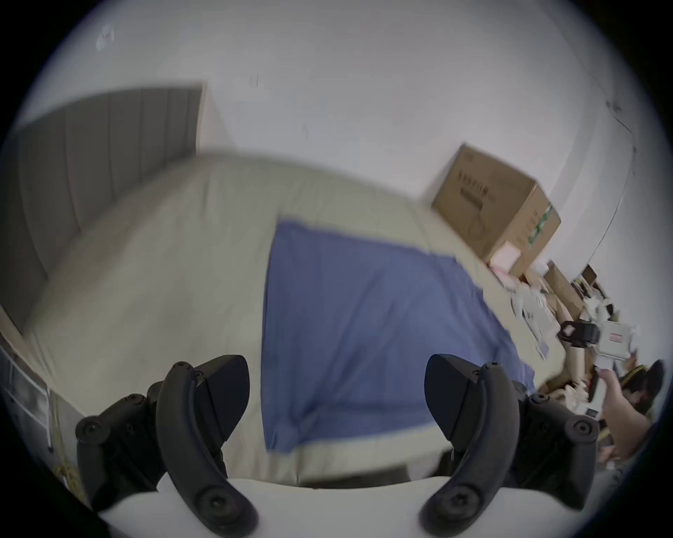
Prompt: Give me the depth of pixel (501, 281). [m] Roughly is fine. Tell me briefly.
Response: Pixel (501, 281) sits about 0.76 m away.

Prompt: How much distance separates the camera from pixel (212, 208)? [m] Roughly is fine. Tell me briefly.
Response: Somewhere near 0.43 m.

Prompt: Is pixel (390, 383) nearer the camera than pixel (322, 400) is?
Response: no

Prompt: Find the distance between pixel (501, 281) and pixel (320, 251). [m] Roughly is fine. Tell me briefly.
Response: Best guess: 0.90 m.

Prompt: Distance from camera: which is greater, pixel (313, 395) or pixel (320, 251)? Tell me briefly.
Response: Pixel (320, 251) sits farther back.

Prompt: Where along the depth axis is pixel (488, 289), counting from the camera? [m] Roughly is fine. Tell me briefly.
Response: Around 0.64 m.

